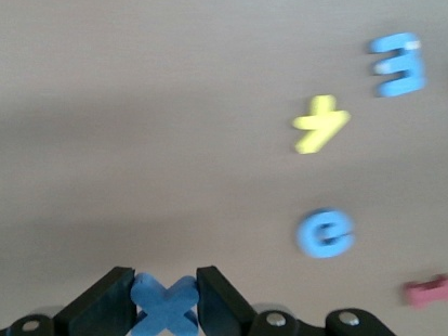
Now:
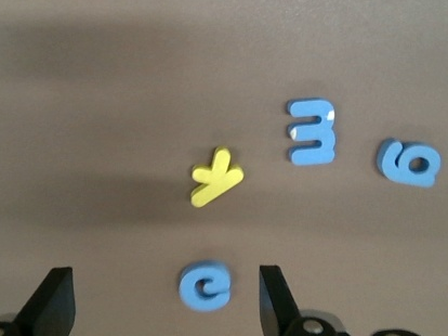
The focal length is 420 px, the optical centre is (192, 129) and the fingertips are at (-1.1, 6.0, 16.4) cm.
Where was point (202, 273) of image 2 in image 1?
[320, 220]
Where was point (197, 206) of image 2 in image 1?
[307, 153]
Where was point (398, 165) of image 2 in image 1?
out of view
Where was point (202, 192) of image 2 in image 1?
[310, 138]
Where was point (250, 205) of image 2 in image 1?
[356, 141]
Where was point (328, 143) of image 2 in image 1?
[417, 71]
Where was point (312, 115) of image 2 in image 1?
[397, 48]
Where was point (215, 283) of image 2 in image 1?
[335, 228]
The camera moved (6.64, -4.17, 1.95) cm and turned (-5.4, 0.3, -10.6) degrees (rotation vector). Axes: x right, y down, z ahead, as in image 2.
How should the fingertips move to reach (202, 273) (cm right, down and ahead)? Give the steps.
Same point in image 1: (320, 220)
Lens distortion: small
Without the rotation = (320, 220) rotated by (5.4, -0.3, 10.6) degrees = (300, 201)
Disparity in x = 300 - 202 = 98 px
Pixels from centre = 300 - 192 = 108 px
Depth = (focal length × move right - pixels from centre × move ahead) / disparity = (420 × 6.64 - 108 × 1.95) / 98 = (2788.8 - 210.6) / 98 = 2578.2 / 98 = 26.3 cm
Right of the camera = (x - centre x) × depth / focal length = (202 - 192) × 26.3 / 420 = 0.6 cm
Down from the camera = (y - centre y) × depth / focal length = (273 - 129) × 26.3 / 420 = 9.0 cm
From the fingertips = (right, down, depth) - fingertips = (0.6, 9.0, 26.3) - (-1.1, 6.0, 16.4) = (1.7, 3.0, 9.9) cm
Is that point where the fingertips would close? no
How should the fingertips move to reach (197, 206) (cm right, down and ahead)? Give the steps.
Same point in image 1: (307, 153)
Lens distortion: small
Without the rotation = (307, 153) rotated by (5.4, -0.3, 10.6) degrees = (302, 134)
Disparity in x = 302 - 197 = 105 px
Pixels from centre = 302 - 192 = 110 px
Depth = (focal length × move right - pixels from centre × move ahead) / disparity = (420 × 6.64 - 110 × 1.95) / 105 = (2788.8 - 214.5) / 105 = 2574.3 / 105 = 24.5 cm
Right of the camera = (x - centre x) × depth / focal length = (197 - 192) × 24.5 / 420 = 0.3 cm
Down from the camera = (y - centre y) × depth / focal length = (206 - 129) × 24.5 / 420 = 4.5 cm
From the fingertips = (right, down, depth) - fingertips = (0.3, 4.5, 24.5) - (-1.1, 6.0, 16.4) = (1.4, -1.5, 8.1) cm
Is that point where the fingertips would close? no
